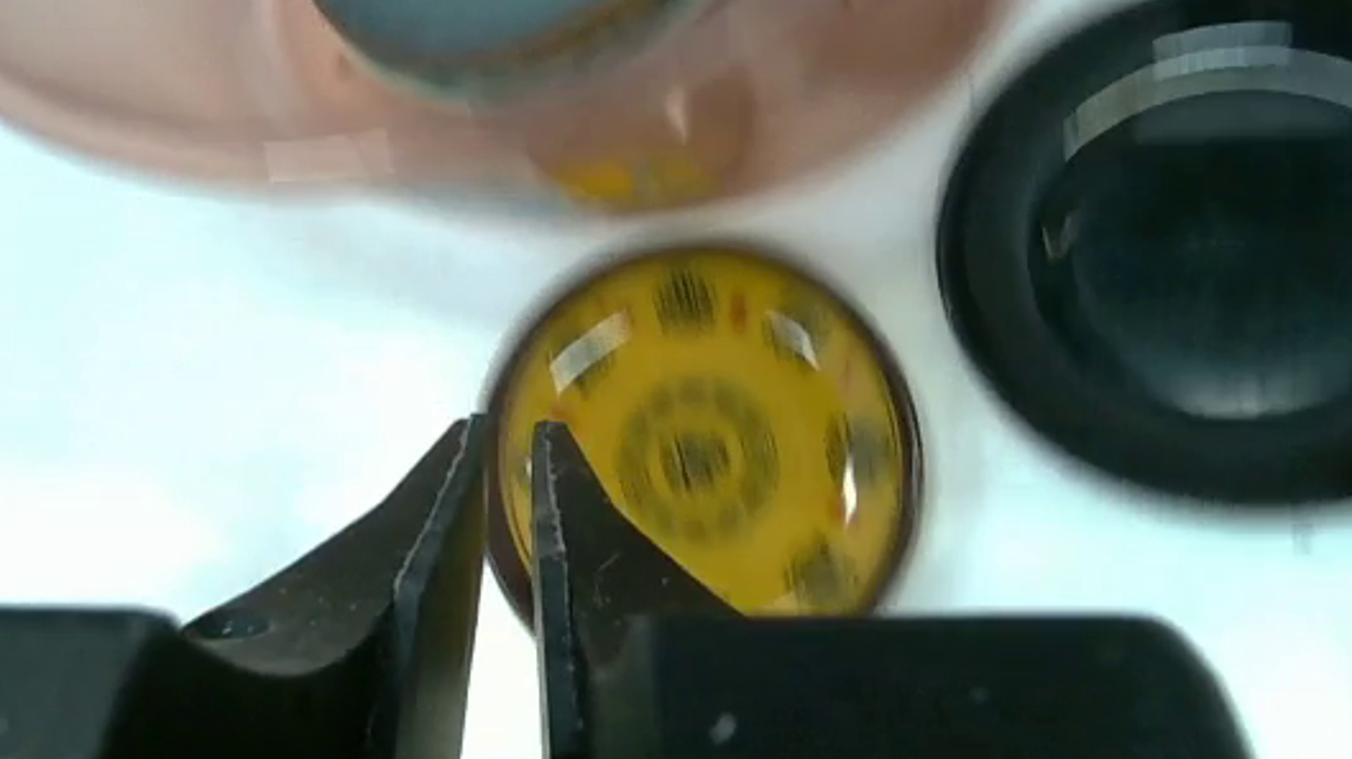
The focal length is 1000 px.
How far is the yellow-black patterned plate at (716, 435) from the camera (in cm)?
34.1
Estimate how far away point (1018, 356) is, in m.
0.28
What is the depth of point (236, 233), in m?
0.45
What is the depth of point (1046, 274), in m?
0.29
